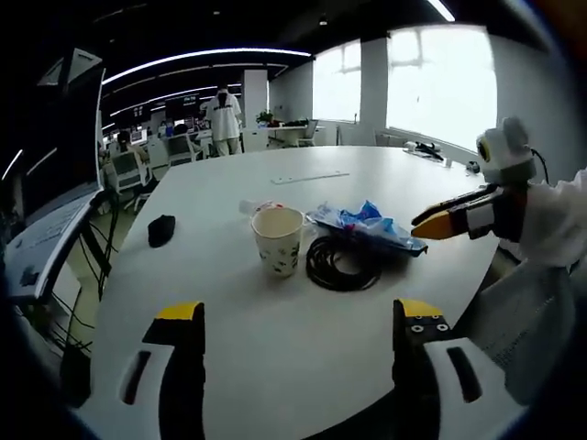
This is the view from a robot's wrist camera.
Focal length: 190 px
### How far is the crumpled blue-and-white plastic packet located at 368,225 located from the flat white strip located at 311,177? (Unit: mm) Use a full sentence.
The direct distance between the crumpled blue-and-white plastic packet located at 368,225 and the flat white strip located at 311,177 works out to 429 mm.

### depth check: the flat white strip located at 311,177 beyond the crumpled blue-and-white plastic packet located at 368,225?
yes

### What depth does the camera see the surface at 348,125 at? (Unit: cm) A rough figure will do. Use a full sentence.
The surface at 348,125 has a depth from the camera of 345 cm.

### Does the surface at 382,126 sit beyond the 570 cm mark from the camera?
no

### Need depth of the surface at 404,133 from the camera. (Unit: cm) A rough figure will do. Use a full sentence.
The range from the camera to the surface at 404,133 is 239 cm.

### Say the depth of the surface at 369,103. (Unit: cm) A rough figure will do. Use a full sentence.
Measured from the camera, the surface at 369,103 is 281 cm away.

